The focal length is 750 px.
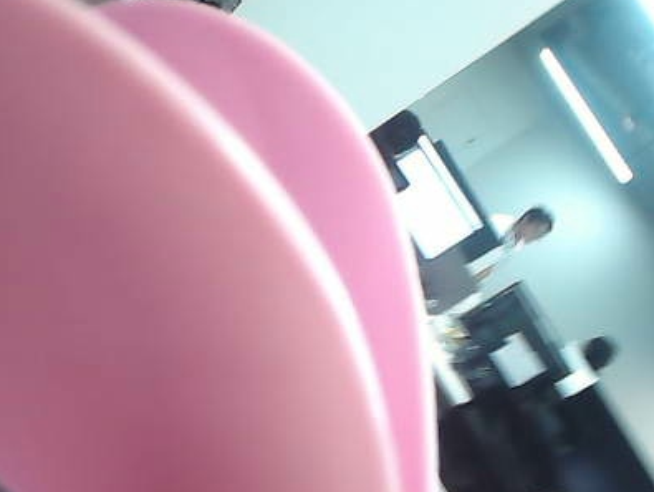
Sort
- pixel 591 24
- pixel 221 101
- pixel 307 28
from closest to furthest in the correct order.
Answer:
pixel 221 101, pixel 307 28, pixel 591 24

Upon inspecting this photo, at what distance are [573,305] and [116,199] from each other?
392.2 cm

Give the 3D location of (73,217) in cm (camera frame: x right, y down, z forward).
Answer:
(-2.1, -0.2, 6.5)

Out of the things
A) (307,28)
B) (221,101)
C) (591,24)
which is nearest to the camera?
(221,101)

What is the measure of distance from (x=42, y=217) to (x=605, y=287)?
13.039 feet

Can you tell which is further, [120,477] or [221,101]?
[221,101]

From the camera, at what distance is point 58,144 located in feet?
0.211

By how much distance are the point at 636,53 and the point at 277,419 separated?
149.36 inches

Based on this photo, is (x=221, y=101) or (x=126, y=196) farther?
(x=221, y=101)

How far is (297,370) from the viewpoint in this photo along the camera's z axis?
66 millimetres

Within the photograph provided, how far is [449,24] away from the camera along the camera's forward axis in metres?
2.458

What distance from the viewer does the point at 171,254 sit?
2.58 inches

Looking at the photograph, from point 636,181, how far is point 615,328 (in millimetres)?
777

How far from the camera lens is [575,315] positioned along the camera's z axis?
3.752 m

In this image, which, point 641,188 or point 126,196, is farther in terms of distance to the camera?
point 641,188

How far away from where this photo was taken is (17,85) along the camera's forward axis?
2.50 inches

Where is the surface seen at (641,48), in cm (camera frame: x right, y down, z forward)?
(146.1, -91.6, 342.2)

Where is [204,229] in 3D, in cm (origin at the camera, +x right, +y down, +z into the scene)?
(-1.0, -0.1, 6.6)

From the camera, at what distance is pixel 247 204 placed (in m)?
0.066

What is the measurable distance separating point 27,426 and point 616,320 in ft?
13.003

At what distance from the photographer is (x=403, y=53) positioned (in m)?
2.482

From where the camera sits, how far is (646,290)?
373.7 cm

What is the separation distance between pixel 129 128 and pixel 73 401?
0.079ft
